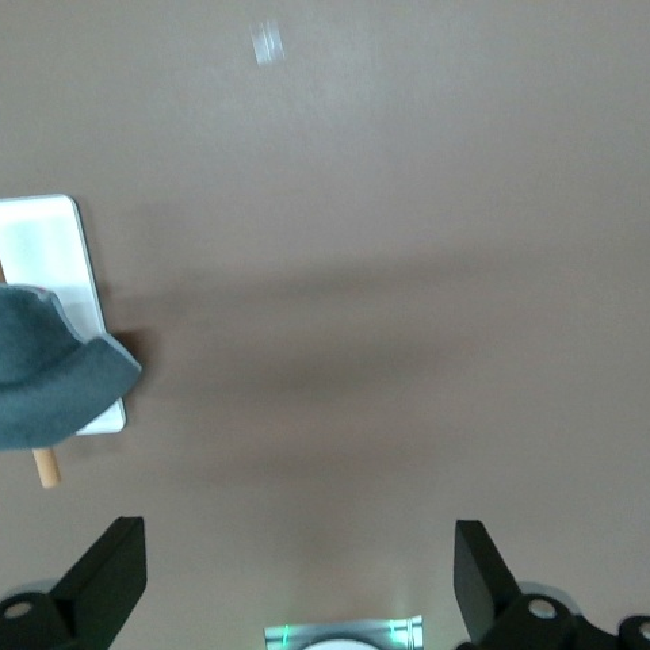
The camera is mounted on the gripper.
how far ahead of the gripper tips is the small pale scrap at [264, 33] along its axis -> 30.6 centimeters
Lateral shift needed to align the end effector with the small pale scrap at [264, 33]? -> 5.1 centimeters to the left
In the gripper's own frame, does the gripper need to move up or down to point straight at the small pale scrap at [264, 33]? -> up
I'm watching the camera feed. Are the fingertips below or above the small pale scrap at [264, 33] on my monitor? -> below
